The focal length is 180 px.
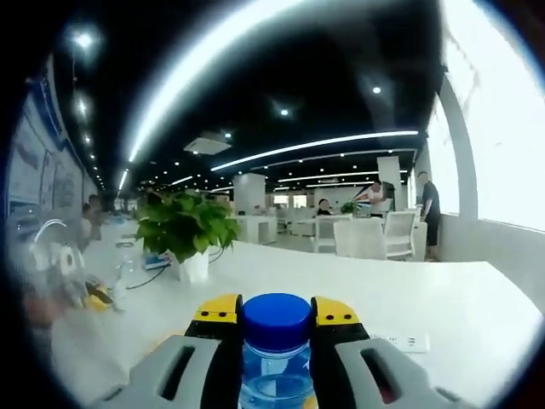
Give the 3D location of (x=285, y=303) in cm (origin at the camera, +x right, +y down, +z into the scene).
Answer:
(0.3, 5.0, 8.7)

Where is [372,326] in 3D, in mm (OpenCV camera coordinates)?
(204, 257, 296)

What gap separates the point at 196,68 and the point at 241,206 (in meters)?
4.198

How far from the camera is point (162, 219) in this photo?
0.442 m

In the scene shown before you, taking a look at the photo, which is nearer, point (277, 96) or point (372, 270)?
point (372, 270)

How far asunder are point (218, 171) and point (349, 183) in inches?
161.67

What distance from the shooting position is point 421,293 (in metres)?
0.375

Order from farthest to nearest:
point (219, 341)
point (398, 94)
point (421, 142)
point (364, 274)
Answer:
point (421, 142), point (398, 94), point (364, 274), point (219, 341)

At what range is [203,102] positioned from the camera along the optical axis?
8.154 feet

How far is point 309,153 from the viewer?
15.606ft

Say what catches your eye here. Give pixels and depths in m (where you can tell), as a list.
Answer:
- blue cap [276, 317]: 0.076 m
- long white table [443, 298]
- potted green plant [187, 232]: 0.486 m
- white socket strip [405, 342]
- Mizone bottle [275, 371]

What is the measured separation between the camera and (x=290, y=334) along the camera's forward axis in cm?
7.1

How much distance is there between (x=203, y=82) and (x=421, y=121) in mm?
4344

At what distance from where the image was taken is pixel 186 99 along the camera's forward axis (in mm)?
2291

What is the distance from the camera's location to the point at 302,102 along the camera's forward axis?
9.000 ft

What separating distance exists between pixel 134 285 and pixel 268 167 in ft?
17.327

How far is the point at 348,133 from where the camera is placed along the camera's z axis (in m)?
3.673

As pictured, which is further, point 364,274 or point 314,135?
point 314,135
